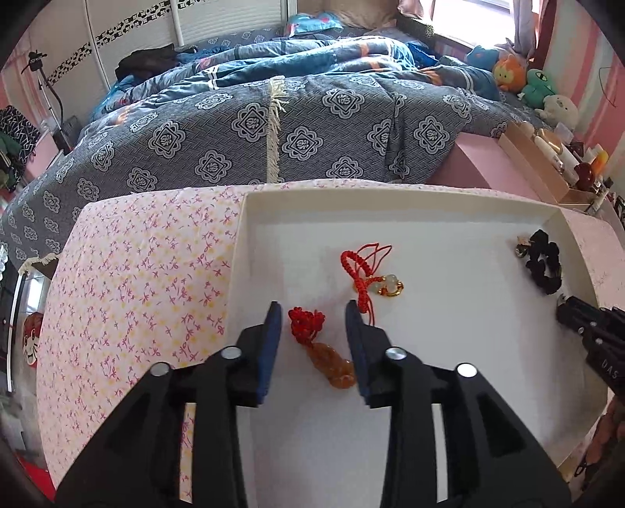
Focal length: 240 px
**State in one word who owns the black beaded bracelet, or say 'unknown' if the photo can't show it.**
Unknown

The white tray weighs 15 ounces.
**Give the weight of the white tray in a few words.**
15 ounces

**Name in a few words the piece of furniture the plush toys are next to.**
The bed

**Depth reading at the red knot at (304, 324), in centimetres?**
The camera is 12.9 centimetres from the red knot at (304, 324).

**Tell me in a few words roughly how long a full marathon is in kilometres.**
About 42 kilometres

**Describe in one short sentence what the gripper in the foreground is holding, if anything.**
The gripper's jaws are open and not holding anything.

